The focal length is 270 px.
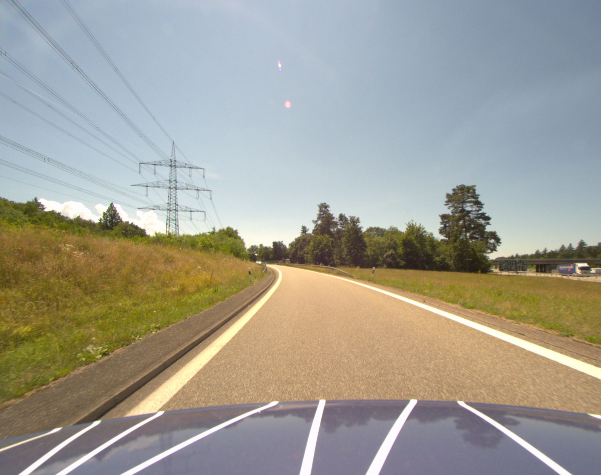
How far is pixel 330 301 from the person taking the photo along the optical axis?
10.5 m

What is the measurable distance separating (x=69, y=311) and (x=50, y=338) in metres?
1.46

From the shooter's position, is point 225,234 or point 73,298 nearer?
point 73,298

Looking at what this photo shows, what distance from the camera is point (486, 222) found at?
47518 mm

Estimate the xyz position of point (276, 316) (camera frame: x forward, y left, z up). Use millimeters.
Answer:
(8219, 687, -2452)

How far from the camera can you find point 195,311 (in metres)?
8.33

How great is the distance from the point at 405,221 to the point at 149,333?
56.9 m

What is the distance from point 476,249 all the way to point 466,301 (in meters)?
53.5

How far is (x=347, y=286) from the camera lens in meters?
16.0

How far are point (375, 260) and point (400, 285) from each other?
41718 millimetres

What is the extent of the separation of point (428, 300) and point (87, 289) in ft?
37.4

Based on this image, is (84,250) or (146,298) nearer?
(146,298)

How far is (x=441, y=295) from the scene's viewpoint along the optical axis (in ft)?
34.1

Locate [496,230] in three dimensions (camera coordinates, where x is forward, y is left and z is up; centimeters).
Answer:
(5733, -4444, 160)

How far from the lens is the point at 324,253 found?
2183 inches

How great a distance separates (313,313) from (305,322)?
3.97ft

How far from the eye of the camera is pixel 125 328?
645cm

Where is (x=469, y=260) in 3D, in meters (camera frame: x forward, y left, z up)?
(52.08, -34.98, -4.57)

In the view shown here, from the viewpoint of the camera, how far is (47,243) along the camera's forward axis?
391 inches

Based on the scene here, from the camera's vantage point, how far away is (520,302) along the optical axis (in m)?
7.99

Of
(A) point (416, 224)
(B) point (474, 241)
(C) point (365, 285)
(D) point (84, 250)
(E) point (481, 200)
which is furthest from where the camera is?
(B) point (474, 241)

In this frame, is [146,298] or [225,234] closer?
[146,298]

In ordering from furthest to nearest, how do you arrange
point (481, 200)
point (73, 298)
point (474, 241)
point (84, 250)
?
point (474, 241) > point (481, 200) > point (84, 250) > point (73, 298)
